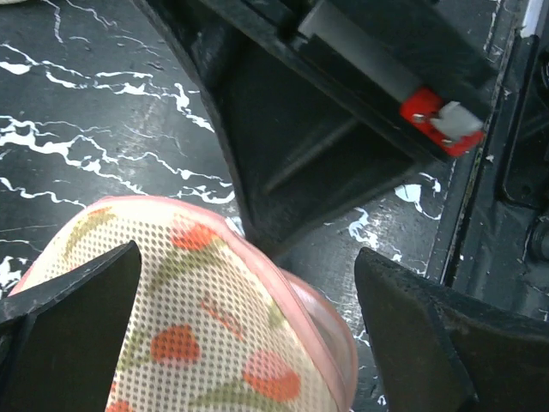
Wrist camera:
Estimate, in the real 3D scene, the distance from the point at (515, 59) to the point at (548, 178). Report lengths in m.
It's about 0.090 meters.
The point at (313, 123) is how far from the point at (531, 297)? Report lengths in m.
Roughly 0.225 meters.
Calculate the distance from the point at (329, 226) to the point at (421, 347). Report lengths in m.
I'd say 0.164 meters.
Give me the depth of the point at (329, 226). Report lengths in m.
Depth: 0.254 meters.
depth check: the point at (421, 347) vs the point at (531, 297), which is farther
I'd go with the point at (531, 297).
The point at (548, 178) is how far from the camera? Report lengths in m.
Approximately 0.260 meters.
